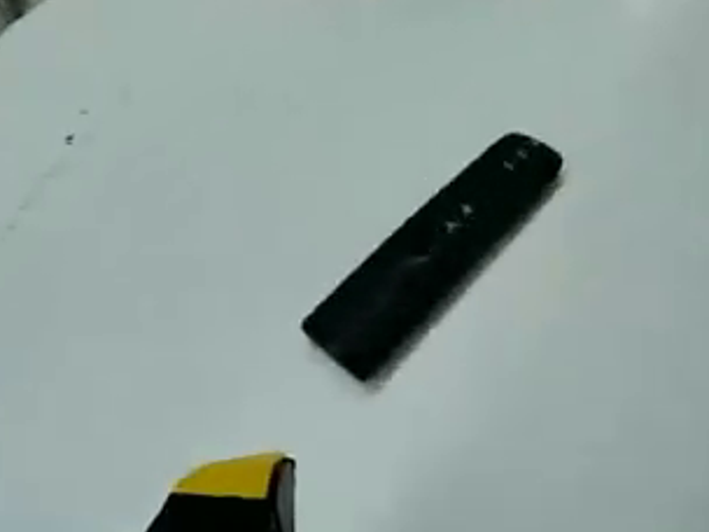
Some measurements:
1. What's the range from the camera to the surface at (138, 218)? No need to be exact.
0.29 m.
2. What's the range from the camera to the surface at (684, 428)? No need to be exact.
0.16 m.
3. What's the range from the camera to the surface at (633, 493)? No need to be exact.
0.15 m.
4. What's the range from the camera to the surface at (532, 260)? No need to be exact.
0.22 m.
